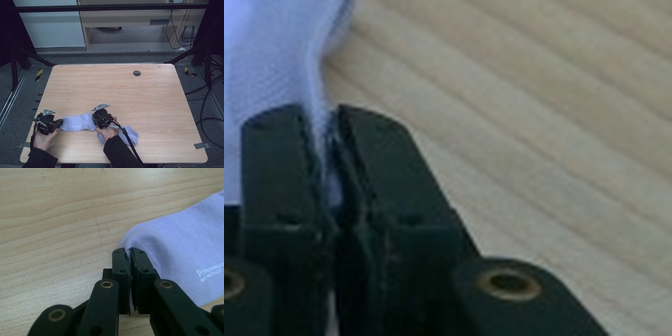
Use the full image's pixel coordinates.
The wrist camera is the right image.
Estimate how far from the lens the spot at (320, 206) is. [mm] roughly 82 millimeters
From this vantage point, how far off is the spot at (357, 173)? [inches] roughly 3.5 inches
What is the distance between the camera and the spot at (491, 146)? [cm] roughly 13.6 centimeters
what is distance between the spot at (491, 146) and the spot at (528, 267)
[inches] roughly 2.3 inches
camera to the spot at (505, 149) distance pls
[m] roughly 0.136 meters
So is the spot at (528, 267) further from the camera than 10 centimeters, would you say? no
